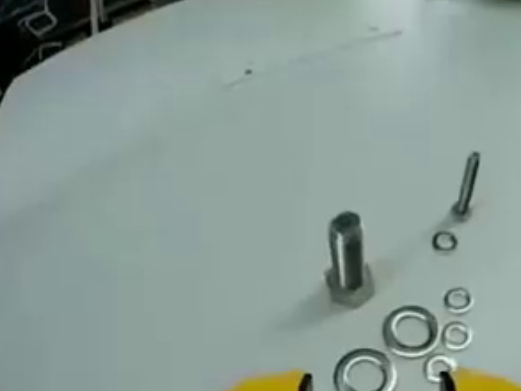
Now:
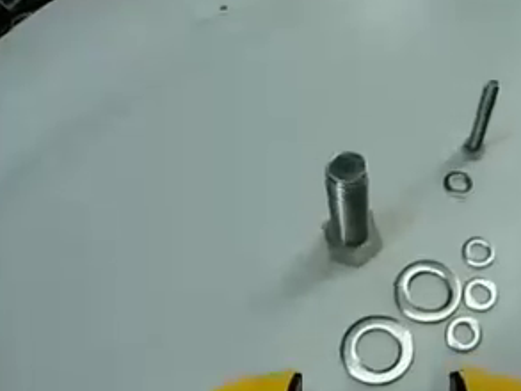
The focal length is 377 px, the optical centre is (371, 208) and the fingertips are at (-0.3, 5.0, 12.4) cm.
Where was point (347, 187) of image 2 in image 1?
[346, 241]
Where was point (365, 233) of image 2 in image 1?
[360, 280]
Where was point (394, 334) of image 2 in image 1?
[380, 365]
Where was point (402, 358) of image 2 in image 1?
[386, 385]
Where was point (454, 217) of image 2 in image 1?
[439, 271]
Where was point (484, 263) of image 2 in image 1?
[463, 310]
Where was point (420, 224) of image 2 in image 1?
[409, 275]
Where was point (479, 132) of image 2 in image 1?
[465, 197]
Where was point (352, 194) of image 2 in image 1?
[350, 247]
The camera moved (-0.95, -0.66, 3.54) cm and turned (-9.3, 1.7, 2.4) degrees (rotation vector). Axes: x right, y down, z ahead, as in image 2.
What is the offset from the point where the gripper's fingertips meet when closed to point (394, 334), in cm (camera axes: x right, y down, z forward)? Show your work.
Same point in image 1: (380, 365)
Lens distortion: too large to triangulate
Estimated depth ≈ 18.4 cm
Right of the camera ≈ 1.1 cm
Down from the camera ≈ 6.4 cm
Offset = (right, down, depth) - fingertips = (1.1, 6.4, 18.4) - (-0.3, 5.0, 12.4) = (1.4, 1.4, 6.0) cm
If I closed now, would that point be between the fingertips? no
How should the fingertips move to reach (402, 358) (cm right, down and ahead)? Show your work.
Same point in image 1: (386, 385)
Lens distortion: too large to triangulate
Estimated depth ≈ 17.8 cm
Right of the camera ≈ 1.6 cm
Down from the camera ≈ 7.5 cm
Offset = (right, down, depth) - fingertips = (1.6, 7.5, 17.8) - (-0.3, 5.0, 12.4) = (1.9, 2.5, 5.4) cm
If I closed now, would that point be between the fingertips? no
